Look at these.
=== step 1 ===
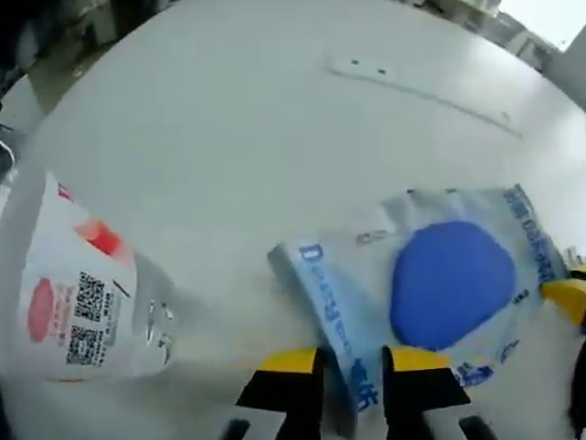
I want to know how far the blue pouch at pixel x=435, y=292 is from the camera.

12.5 centimetres

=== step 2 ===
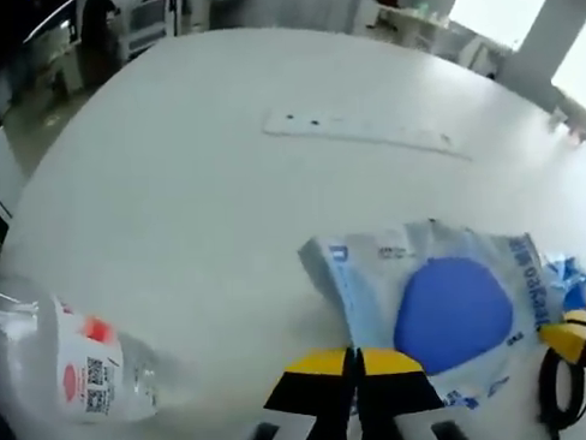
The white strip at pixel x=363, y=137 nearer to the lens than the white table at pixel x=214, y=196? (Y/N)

N

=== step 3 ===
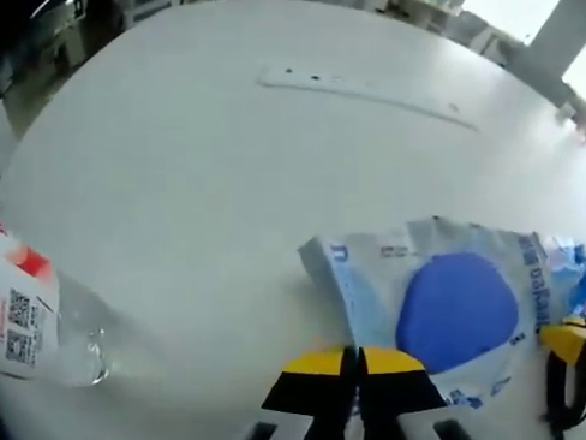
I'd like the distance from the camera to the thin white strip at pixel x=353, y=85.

27.1 centimetres

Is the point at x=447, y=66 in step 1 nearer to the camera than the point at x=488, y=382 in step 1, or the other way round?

The point at x=488, y=382 in step 1

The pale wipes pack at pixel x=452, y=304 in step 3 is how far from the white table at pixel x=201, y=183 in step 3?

18.8 centimetres

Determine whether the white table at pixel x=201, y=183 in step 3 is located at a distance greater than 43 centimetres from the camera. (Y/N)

N

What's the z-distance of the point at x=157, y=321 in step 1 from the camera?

9.5 centimetres

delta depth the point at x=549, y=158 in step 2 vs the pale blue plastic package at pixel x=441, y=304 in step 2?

25.1 centimetres

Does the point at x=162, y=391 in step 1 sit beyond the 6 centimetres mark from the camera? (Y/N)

Y

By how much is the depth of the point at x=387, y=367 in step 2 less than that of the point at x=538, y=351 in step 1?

2.9 centimetres

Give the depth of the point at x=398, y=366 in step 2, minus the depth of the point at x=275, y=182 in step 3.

-10.5 centimetres

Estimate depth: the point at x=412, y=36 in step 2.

196.5 centimetres

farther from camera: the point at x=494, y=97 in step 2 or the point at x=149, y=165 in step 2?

The point at x=494, y=97 in step 2

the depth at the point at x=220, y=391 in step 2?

13.9 centimetres

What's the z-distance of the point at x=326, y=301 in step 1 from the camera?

11.5 centimetres

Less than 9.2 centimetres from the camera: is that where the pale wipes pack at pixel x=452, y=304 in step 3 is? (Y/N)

N

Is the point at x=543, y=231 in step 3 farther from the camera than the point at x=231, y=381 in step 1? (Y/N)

Y

